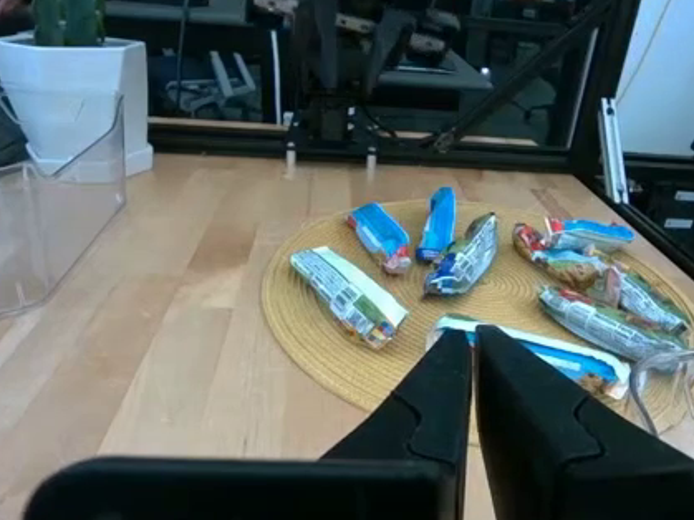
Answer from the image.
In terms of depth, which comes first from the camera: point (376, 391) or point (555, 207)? Point (376, 391)
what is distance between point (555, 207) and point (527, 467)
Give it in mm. 629 millimeters
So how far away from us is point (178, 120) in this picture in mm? 791 millimeters
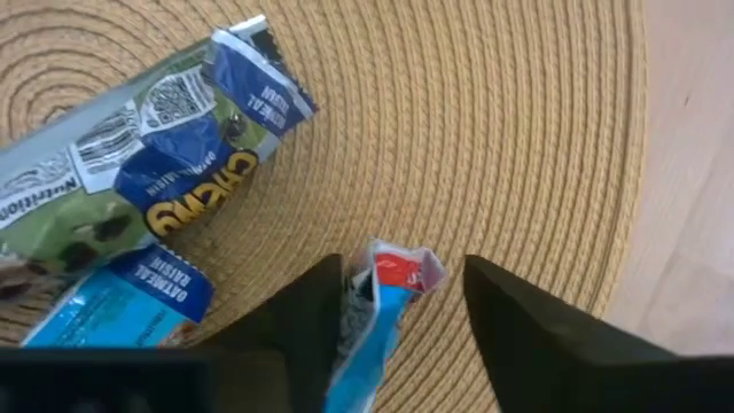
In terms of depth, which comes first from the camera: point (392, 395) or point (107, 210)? Point (107, 210)
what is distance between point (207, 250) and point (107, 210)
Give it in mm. 33 millimeters
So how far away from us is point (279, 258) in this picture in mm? 119 millimeters
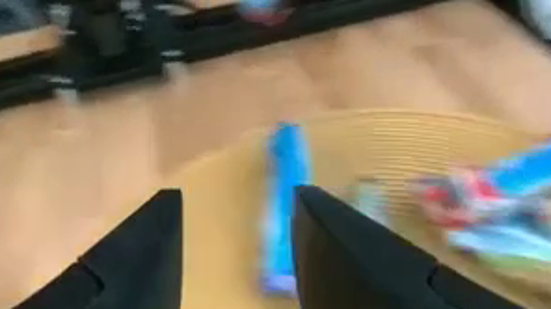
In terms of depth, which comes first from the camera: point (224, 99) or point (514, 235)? Point (514, 235)
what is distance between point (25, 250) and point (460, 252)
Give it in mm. 285 millimeters
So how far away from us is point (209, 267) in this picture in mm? 375 millimeters
